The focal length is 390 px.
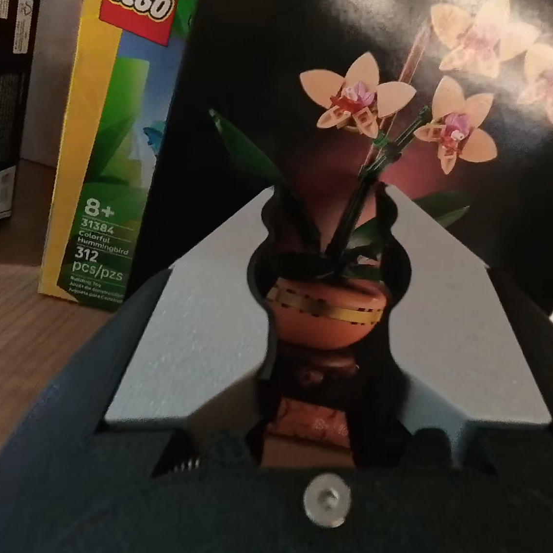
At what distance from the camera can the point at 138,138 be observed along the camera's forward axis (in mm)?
190

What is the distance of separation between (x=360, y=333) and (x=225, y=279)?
0.339ft

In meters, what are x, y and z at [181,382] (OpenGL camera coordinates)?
(-0.016, -0.017, -0.073)

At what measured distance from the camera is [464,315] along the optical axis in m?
0.077

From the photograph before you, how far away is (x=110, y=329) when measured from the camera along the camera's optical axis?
8.5 centimetres

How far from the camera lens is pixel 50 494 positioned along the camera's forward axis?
0.205 ft

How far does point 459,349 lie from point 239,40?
0.370ft

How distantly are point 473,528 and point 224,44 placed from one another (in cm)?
13.5

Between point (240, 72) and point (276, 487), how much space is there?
119mm

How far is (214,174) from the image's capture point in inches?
5.67

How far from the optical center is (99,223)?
22.0 cm

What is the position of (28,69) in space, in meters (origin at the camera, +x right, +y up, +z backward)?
(-0.142, 0.122, -0.235)

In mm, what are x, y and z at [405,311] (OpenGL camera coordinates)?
(27, -7, -80)

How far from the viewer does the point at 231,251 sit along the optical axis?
0.102 meters

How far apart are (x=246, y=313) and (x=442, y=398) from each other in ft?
0.134

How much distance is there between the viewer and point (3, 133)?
242 mm

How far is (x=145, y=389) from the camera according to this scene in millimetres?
73
